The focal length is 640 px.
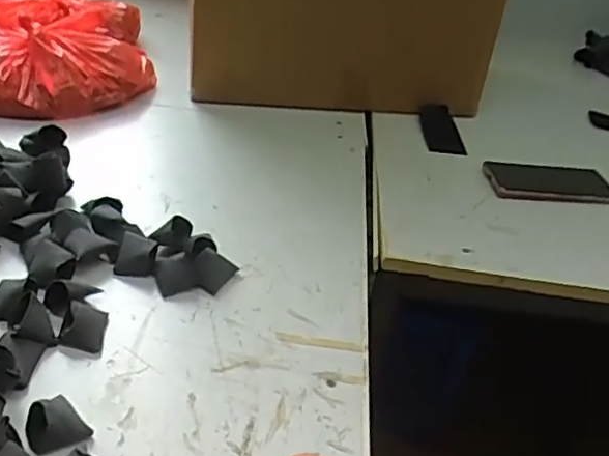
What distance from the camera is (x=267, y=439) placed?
482 millimetres

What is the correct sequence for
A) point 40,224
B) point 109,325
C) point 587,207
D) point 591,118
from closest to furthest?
point 109,325, point 40,224, point 587,207, point 591,118

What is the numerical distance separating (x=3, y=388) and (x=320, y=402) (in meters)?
0.243

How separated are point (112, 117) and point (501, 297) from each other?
584 mm

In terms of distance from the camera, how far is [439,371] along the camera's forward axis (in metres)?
1.077

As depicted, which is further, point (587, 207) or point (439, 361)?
point (439, 361)

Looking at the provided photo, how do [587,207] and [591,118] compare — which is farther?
[591,118]

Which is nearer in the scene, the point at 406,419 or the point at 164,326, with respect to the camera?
the point at 164,326

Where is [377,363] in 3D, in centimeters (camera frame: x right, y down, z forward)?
(12.1, 22.4, 106.8)

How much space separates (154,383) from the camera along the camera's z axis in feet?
1.677

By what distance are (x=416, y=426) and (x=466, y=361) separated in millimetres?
174

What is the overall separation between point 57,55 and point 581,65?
98.9cm

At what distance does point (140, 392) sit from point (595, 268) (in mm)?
575

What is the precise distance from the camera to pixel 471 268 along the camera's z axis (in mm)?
686

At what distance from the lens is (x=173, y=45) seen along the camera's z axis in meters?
1.260

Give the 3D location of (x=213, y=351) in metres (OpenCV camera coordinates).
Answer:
(-0.078, 0.107, 0.548)

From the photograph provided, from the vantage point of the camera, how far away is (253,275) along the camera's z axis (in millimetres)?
642

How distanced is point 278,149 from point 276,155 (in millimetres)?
12

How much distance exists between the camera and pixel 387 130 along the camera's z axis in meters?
1.026

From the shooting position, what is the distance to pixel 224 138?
987mm

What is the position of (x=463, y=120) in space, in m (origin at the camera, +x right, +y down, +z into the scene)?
(0.244, -0.165, 0.984)

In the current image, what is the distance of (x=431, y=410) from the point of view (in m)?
1.132

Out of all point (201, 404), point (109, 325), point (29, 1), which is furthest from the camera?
point (29, 1)
